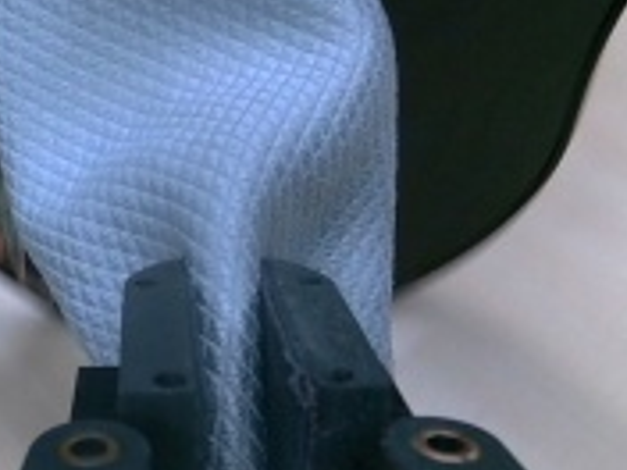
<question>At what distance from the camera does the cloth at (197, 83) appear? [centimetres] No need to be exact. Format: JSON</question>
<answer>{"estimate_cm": 11}</answer>
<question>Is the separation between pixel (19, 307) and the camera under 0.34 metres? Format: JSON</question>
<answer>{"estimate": true}</answer>
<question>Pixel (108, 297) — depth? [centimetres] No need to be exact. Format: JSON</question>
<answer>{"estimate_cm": 10}</answer>
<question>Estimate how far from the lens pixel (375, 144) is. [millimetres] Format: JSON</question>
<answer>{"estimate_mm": 114}</answer>
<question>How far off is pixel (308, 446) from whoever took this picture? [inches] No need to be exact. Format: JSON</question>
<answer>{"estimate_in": 3}</answer>
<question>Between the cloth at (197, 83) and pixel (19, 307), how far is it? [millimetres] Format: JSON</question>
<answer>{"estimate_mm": 177}</answer>
